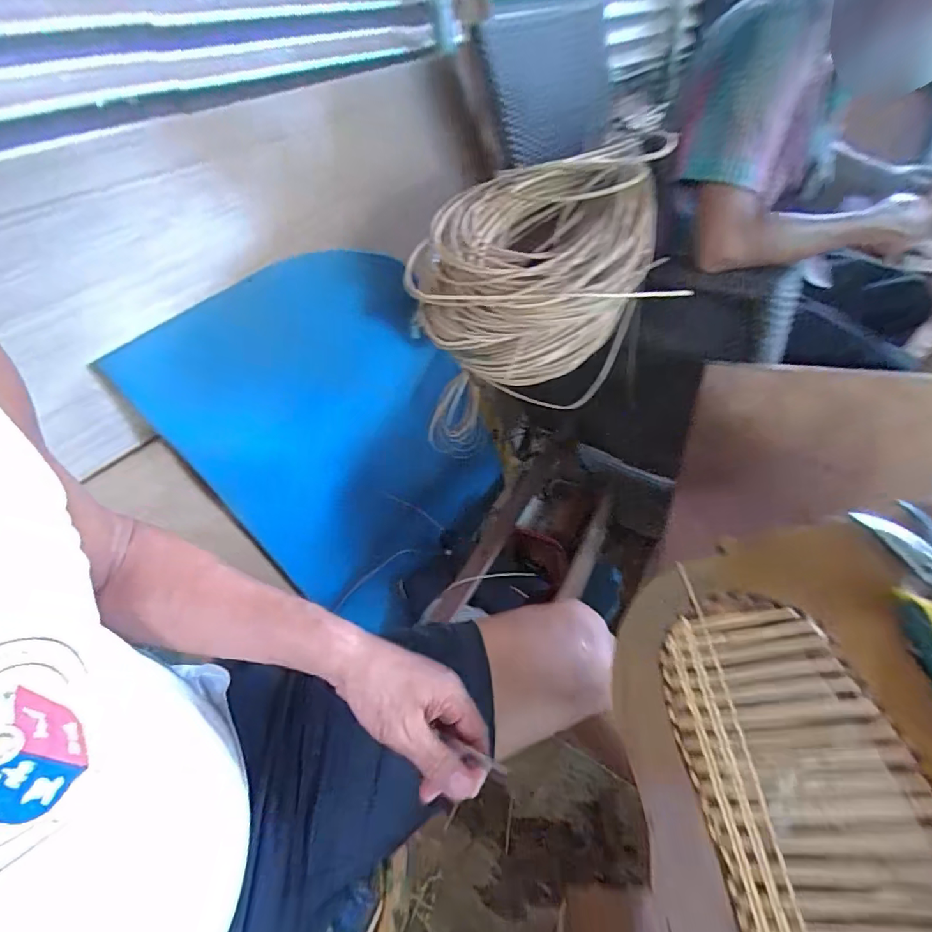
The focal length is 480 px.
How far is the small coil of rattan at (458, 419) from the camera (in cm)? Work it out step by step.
Endpoints: (469, 374), (441, 452)
Real size ~ 15.0 cm
Apparent size = sqrt((469 - 441)**2 + (452 - 374)**2) = 83 px
Depth = focal length * real size / apparent size = 480 * 15.0 / 83 = 86.7 cm
